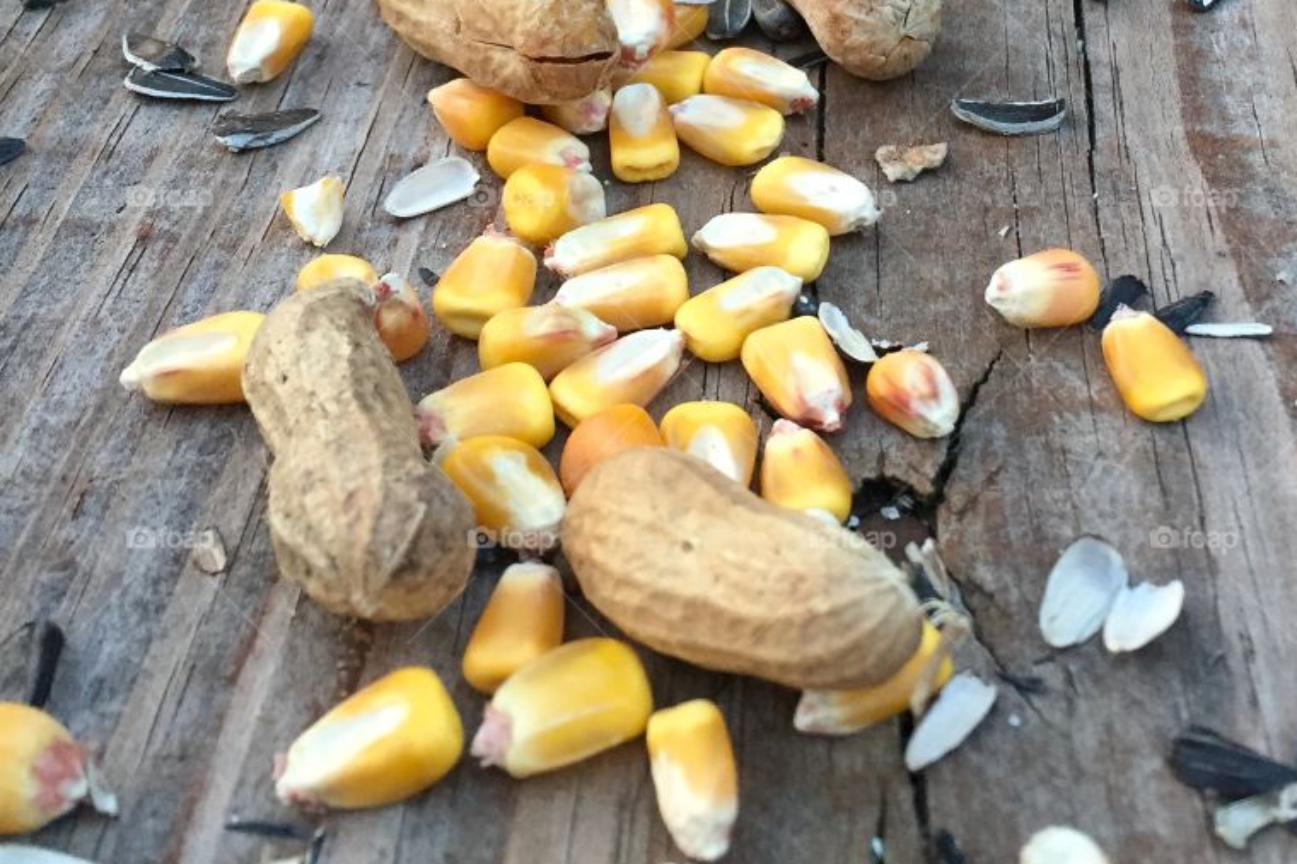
Prompt: Compared to 30 mm, is the cracked peanut shell @ (x=734, y=574) wider? (Y/N)
Response: N.

